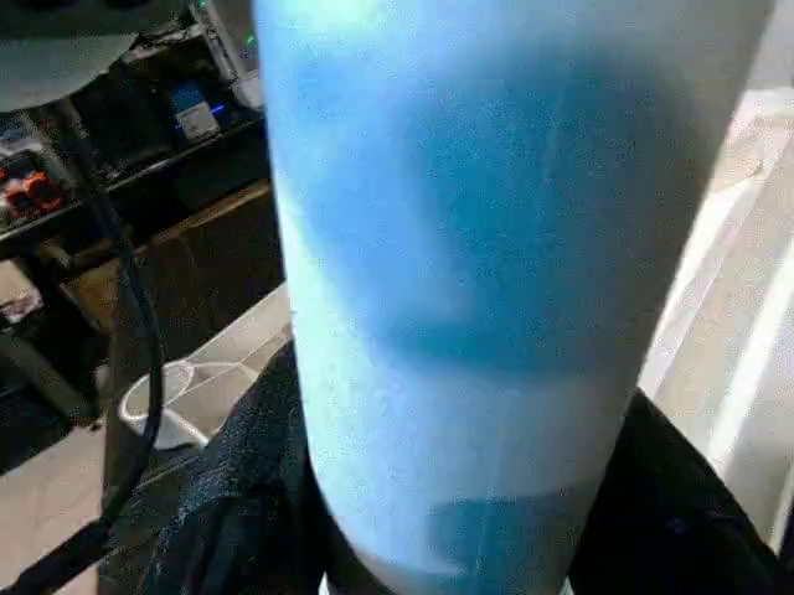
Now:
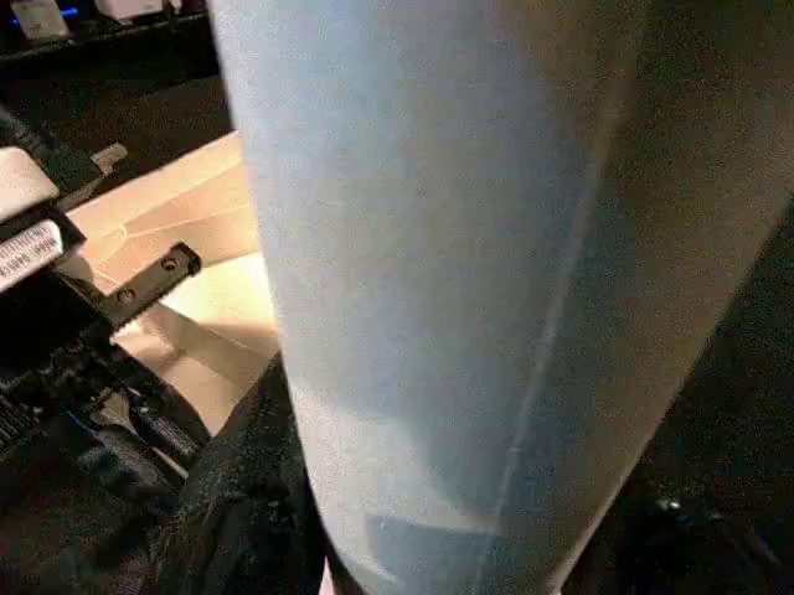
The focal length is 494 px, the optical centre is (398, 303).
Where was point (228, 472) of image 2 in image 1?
on the gripper
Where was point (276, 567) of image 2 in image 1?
on the gripper
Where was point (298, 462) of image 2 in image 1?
on the gripper
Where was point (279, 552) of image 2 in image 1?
on the gripper
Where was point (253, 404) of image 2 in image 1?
on the gripper
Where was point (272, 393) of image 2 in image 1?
on the gripper
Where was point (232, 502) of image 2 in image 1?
on the gripper
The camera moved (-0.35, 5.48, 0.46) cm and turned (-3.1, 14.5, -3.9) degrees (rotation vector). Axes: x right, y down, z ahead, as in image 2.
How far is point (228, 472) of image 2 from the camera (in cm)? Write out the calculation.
In image 1: it moves with the camera, so can't triangulate
Depth by eye ≈ 6.8 cm
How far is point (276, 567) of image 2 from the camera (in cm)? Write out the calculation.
In image 1: it moves with the camera, so can't triangulate
Depth by eye ≈ 6.5 cm
